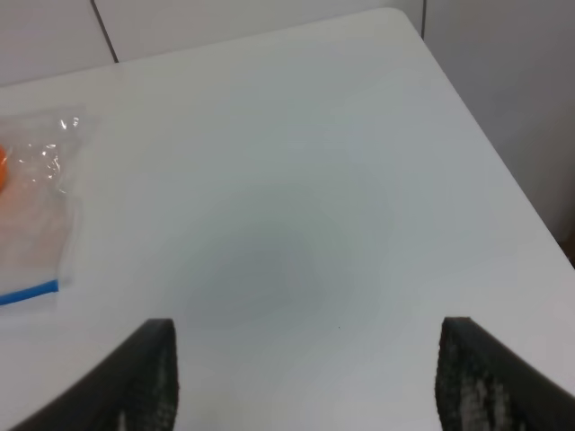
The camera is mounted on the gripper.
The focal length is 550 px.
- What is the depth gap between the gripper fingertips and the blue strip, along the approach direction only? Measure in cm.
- Looks like 28.6 centimetres.
